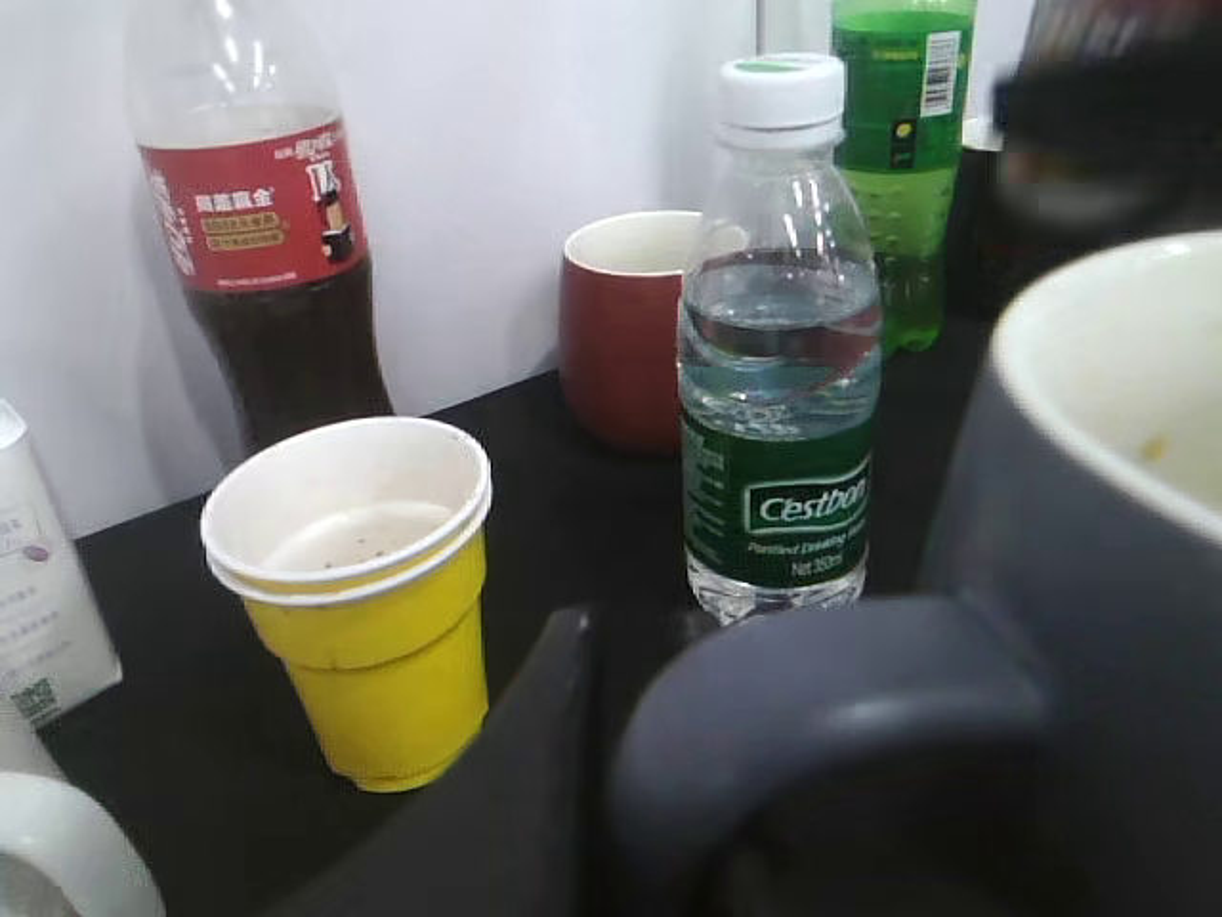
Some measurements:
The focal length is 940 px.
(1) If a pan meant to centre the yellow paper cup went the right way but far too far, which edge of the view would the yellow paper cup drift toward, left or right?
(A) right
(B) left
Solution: (A)
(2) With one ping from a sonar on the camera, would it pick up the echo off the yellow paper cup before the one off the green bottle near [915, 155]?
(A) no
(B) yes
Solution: (B)
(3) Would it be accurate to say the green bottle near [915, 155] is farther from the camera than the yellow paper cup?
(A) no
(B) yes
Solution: (B)
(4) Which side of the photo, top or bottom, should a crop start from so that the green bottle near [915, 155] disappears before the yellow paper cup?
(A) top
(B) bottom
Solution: (A)
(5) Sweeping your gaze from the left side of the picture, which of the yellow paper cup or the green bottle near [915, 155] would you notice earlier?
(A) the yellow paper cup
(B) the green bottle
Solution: (A)
